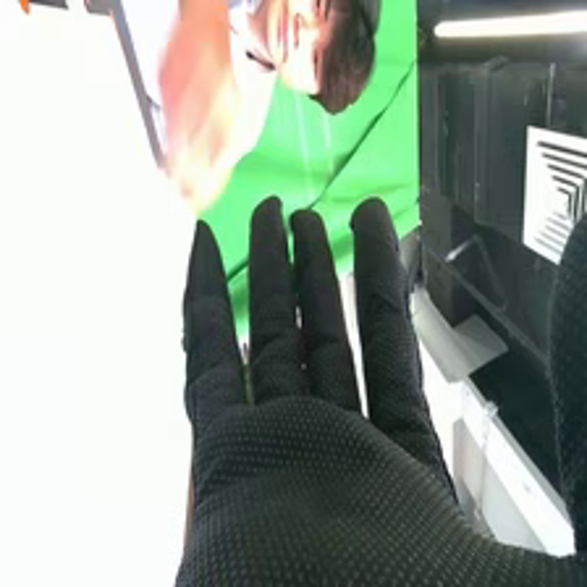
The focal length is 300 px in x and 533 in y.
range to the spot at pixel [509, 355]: 258 cm
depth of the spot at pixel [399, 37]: 127 cm
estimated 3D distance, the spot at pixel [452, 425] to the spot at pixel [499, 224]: 126 cm
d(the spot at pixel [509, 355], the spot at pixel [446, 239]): 80 cm
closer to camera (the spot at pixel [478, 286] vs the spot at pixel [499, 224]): The spot at pixel [499, 224]
